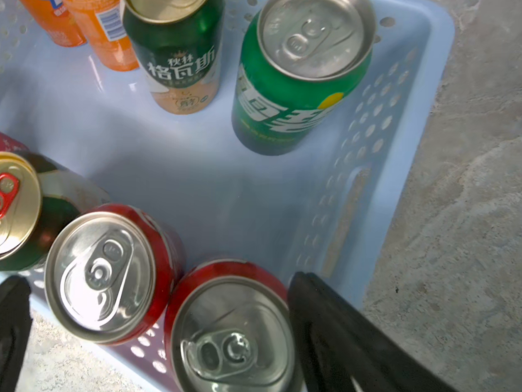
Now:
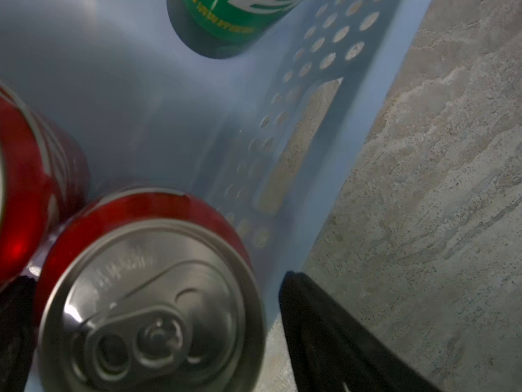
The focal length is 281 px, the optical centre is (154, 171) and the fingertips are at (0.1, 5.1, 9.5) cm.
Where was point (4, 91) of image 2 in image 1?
[151, 223]
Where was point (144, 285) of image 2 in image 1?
[224, 316]
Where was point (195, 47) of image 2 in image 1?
[256, 150]
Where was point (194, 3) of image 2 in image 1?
[248, 128]
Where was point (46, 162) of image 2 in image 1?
[170, 260]
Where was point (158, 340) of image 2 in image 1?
[236, 350]
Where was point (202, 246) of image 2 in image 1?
[257, 292]
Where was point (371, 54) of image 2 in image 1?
[387, 152]
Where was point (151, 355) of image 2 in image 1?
[233, 359]
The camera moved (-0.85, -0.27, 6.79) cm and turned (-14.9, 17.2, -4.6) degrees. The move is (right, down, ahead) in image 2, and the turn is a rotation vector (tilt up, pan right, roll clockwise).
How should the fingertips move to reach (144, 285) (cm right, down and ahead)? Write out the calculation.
Match in image 1: (224, 316)
Lens distortion: small, but non-square pixels can throw off triangulation
Depth ≈ 7.7 cm
Right of the camera ≈ -0.3 cm
Down from the camera ≈ 2.9 cm
Offset = (right, down, depth) - fingertips = (-0.3, 2.9, 7.7) - (0.1, 5.1, 9.5) = (-0.4, -2.2, -1.8) cm
Between the fingers? no
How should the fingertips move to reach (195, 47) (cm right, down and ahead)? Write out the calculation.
Match in image 1: (256, 150)
Lens distortion: small, but non-square pixels can throw off triangulation
Depth ≈ 18.5 cm
Right of the camera ≈ 2.7 cm
Down from the camera ≈ -7.6 cm
Offset = (right, down, depth) - fingertips = (2.7, -7.6, 18.5) - (0.1, 5.1, 9.5) = (2.6, -12.7, 9.0) cm
Between the fingers? no
